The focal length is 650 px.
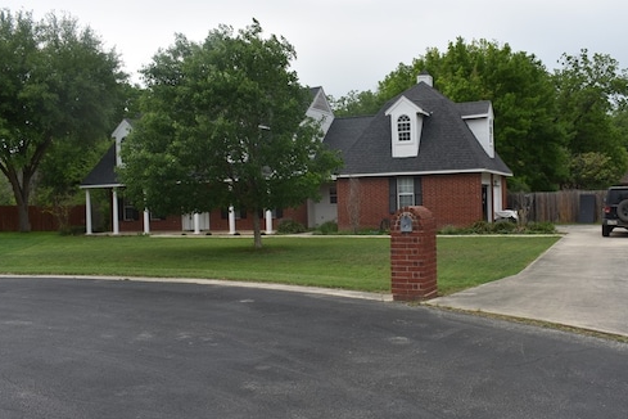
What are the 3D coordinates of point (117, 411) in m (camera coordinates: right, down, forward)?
(-1.62, 1.67, 5.46)

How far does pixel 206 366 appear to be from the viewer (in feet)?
22.5

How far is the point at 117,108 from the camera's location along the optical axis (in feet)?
156

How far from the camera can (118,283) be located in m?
14.5

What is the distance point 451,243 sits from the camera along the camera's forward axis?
73.2 feet

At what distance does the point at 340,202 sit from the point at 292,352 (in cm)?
2414

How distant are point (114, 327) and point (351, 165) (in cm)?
2281

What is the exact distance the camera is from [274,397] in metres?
5.72

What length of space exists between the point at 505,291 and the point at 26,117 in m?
31.0

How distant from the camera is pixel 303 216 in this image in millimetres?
34052

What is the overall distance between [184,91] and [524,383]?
15.4m

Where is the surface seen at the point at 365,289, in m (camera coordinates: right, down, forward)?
(0.94, 1.47, 11.88)

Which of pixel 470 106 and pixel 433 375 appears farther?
pixel 470 106

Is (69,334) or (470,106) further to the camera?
(470,106)

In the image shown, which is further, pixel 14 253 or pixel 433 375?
pixel 14 253

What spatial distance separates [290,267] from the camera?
53.9 ft

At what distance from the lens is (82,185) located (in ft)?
123

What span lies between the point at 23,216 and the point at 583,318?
120ft

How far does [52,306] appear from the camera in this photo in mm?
11375

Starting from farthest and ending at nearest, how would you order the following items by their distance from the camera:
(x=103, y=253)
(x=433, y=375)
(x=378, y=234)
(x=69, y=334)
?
(x=378, y=234) → (x=103, y=253) → (x=69, y=334) → (x=433, y=375)

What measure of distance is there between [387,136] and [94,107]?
16568mm

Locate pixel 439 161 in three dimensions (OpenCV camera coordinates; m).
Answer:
(5.73, -2.19, 29.31)

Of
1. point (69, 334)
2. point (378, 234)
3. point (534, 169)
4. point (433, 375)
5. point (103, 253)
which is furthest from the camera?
point (534, 169)
